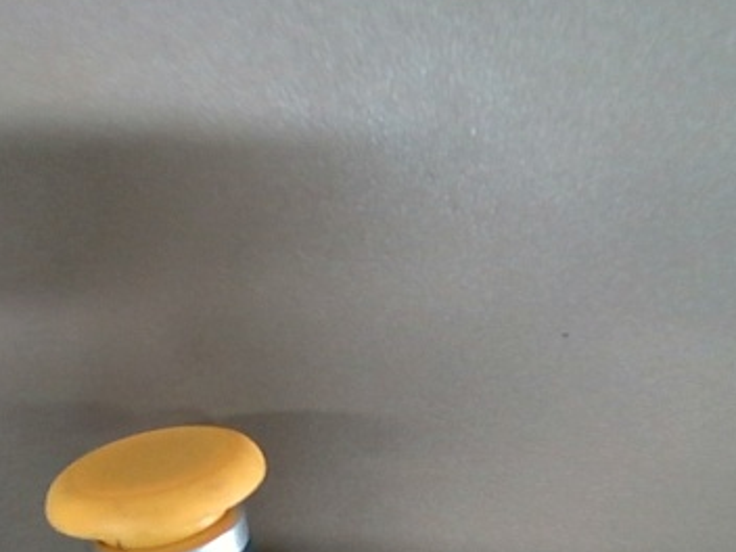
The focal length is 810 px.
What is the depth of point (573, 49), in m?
0.156
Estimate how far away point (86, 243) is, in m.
0.164
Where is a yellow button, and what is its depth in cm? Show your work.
Pixel: (155, 488)
Edges: (49, 516), (264, 462)
Size in the image = √((264 − 49)² + (516 − 462)²) = 222 px
Physical size ≈ 4.0 cm
Distance = focal length × physical size ÷ size in the image = 810 × 4.0 ÷ 222 = 14.6 cm
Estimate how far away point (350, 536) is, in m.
0.183
